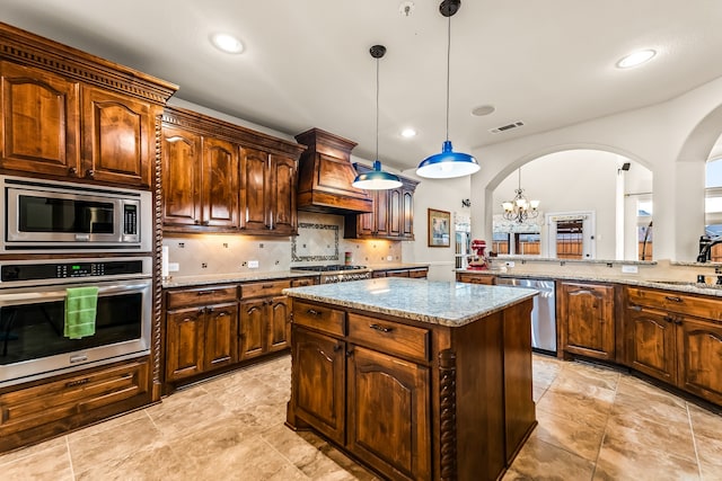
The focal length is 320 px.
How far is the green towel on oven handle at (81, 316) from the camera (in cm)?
207.8
